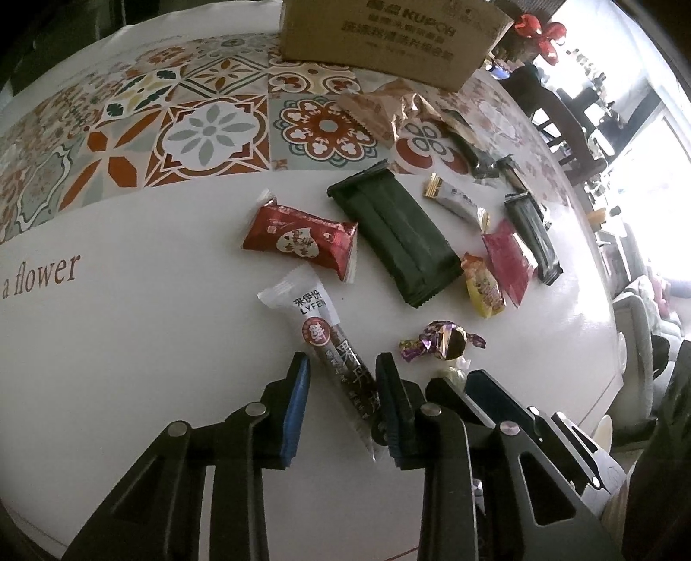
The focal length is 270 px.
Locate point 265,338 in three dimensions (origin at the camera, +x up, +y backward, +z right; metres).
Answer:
(-0.022, -0.125, -0.038)

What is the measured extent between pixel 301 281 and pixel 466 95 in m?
0.365

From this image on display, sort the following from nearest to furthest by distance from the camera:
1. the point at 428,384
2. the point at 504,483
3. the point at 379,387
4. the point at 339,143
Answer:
1. the point at 504,483
2. the point at 379,387
3. the point at 428,384
4. the point at 339,143

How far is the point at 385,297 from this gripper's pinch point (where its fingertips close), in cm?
4.4

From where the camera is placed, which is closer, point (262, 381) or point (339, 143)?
point (262, 381)

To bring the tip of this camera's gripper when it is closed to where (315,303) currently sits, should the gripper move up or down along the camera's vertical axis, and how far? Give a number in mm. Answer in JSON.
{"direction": "up", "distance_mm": 30}

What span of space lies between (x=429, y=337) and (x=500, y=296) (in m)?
0.065

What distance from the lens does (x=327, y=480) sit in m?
0.112

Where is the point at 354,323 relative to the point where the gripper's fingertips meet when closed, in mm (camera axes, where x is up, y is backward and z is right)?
(19, -8, 6)

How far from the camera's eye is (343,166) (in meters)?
0.166

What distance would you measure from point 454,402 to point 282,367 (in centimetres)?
8.4

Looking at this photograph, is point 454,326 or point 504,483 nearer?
point 504,483

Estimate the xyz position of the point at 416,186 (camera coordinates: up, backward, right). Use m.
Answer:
(0.079, -0.179, 0.054)

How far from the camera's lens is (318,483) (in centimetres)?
11.1

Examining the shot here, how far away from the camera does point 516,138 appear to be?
10.75 inches

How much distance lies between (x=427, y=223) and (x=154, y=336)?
6.67 inches

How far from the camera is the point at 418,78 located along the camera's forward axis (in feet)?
0.763

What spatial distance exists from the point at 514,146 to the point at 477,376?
1.034 feet

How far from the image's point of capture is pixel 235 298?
12.6 centimetres

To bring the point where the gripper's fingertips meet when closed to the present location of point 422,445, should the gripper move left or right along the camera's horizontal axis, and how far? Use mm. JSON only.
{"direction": "right", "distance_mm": 24}

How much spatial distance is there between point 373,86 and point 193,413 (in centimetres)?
31.0

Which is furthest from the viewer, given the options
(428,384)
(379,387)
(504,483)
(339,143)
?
(339,143)

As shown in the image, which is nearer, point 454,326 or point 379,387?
point 379,387

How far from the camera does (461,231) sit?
0.584 ft

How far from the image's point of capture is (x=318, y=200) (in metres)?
0.154

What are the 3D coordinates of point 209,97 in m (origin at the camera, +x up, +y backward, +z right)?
(0.166, -0.158, -0.113)

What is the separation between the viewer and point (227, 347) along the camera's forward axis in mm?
119
